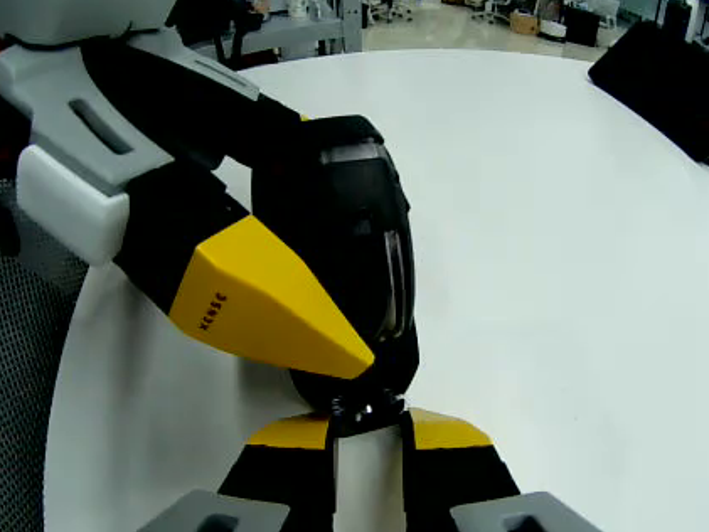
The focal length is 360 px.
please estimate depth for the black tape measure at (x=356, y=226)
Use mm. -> I'd estimate 90 mm.
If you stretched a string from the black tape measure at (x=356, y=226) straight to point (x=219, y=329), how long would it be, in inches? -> I get 1.7 in.
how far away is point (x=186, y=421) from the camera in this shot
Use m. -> The depth is 0.125 m.
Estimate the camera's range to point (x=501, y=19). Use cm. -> I'd estimate 346.8 cm.
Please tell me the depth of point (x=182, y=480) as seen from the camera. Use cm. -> 10.8 cm.
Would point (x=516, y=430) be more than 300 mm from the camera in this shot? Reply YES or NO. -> NO.
